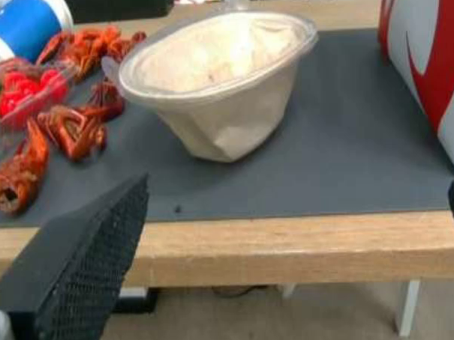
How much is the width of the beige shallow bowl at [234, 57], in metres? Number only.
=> 0.129
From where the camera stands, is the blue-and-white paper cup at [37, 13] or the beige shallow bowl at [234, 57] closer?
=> beige shallow bowl
